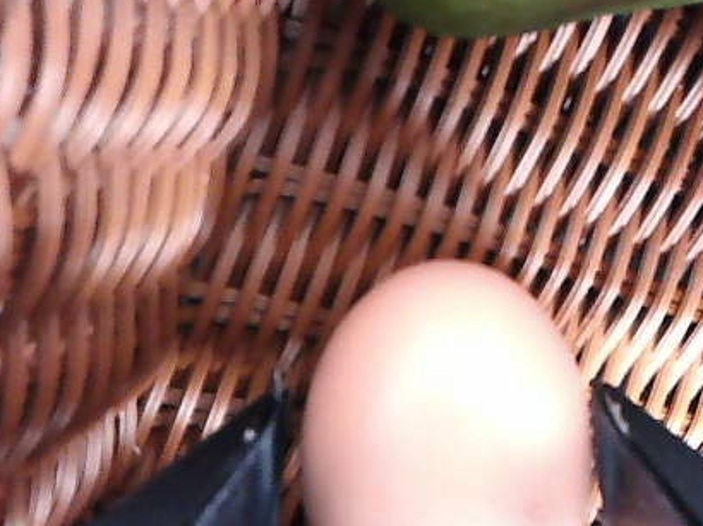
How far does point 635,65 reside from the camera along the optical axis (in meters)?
0.127

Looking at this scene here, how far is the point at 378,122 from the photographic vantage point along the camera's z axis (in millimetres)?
128

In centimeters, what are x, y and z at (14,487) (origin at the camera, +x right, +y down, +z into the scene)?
(-4.4, 3.0, 11.2)

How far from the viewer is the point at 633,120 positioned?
0.129 meters

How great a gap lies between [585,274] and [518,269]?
0.012 metres

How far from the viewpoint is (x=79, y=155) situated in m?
0.093

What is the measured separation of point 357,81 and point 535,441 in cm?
6.2

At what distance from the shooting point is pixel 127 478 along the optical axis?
0.466 ft

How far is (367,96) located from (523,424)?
5.7cm

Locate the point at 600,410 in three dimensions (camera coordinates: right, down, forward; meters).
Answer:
(0.037, 0.022, 0.113)

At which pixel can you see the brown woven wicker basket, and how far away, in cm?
[444, 173], 13.0 cm

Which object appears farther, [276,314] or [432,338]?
[276,314]

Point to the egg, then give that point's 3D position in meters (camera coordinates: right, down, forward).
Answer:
[444, 449], at (0.012, 0.025, 0.103)

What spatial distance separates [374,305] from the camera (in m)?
0.115

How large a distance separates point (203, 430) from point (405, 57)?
0.240ft

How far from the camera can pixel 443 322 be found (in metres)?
0.109

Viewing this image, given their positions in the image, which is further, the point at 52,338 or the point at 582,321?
the point at 582,321

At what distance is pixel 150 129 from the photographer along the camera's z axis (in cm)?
10.3
